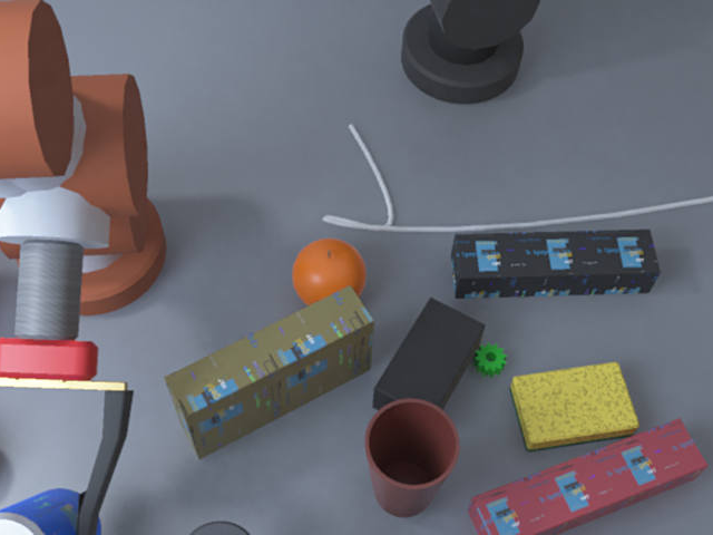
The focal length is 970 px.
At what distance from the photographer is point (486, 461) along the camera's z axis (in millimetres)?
844

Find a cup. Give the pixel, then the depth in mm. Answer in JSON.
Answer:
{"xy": [410, 455], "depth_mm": 826}

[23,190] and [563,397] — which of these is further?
[563,397]

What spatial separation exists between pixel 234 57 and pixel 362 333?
0.420 m

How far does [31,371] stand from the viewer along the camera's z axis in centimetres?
68.7

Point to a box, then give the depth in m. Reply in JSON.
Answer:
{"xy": [591, 484], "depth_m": 0.798}

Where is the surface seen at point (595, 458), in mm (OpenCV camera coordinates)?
(199, 159, 810)

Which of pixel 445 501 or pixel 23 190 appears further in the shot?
pixel 445 501

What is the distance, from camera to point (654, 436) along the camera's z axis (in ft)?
2.694

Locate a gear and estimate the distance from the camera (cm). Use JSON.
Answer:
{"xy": [487, 365], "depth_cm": 87.6}

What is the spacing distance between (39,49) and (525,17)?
1.830ft

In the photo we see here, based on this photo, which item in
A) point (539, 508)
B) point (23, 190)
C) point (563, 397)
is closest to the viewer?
point (23, 190)

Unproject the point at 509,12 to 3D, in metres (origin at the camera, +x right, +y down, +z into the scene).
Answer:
(0.151, -0.251, 0.958)

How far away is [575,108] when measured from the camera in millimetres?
1053

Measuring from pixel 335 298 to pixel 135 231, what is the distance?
0.614 feet

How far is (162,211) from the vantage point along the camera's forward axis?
97.2cm

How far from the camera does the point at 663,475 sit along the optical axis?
80.3cm

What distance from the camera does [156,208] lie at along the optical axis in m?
0.973

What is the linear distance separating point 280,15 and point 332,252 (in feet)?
1.222

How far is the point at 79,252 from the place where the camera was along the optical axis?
70.3 cm
